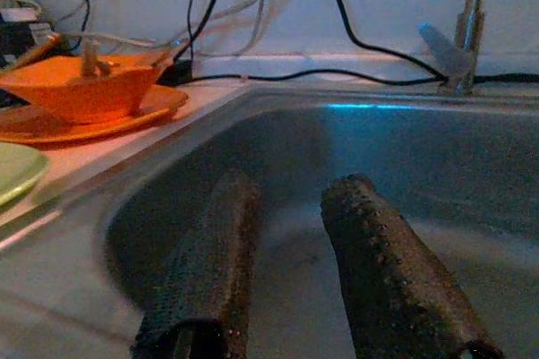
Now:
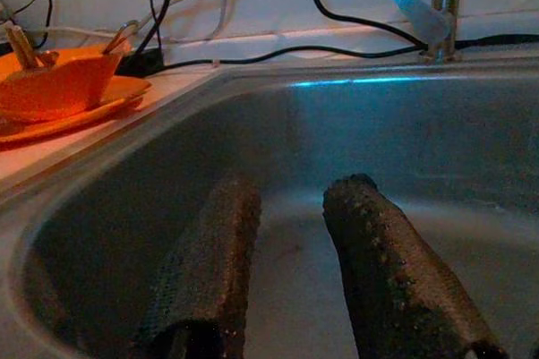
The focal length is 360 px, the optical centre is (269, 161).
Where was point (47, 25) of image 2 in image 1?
[83, 29]
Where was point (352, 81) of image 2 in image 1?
[376, 106]
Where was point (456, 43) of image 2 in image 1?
[474, 78]
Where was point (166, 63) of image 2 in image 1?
[195, 74]
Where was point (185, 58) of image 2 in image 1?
[214, 71]
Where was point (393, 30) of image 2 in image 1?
[417, 62]
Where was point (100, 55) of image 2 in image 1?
[149, 67]
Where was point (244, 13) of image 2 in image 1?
[275, 34]
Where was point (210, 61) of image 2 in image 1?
[239, 76]
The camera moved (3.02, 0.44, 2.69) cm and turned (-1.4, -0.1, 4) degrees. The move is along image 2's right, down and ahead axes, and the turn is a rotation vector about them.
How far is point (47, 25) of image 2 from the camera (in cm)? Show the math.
Same point in image 1: (83, 29)
Lens distortion: small
With the camera's turn undone = (83, 29) rotated by (1.4, 0.1, -4) degrees = (73, 33)
Parallax in x = 73 − 47 = 26 px
Pixels from centre = 73 − 269 = -196 px
Depth = (focal length × move right − pixels from centre × move ahead) ÷ parallax = (360 × 3.02 − (-196) × 2.69) ÷ 26 = (1087.2 − (-527.24)) ÷ 26 = 1614.44 ÷ 26 = 62.1 cm
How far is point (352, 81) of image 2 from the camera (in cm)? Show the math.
Same point in image 1: (376, 106)
Lens distortion: small
With the camera's turn undone = (376, 106) rotated by (1.4, 0.1, -4) degrees = (373, 90)
Parallax in x = 373 − 352 = 21 px
Pixels from centre = 373 − 269 = 104 px
Depth = (focal length × move right − pixels from centre × move ahead) ÷ parallax = (360 × 3.02 − 104 × 2.69) ÷ 21 = (1087.2 − 279.76) ÷ 21 = 807.44 ÷ 21 = 38.4 cm
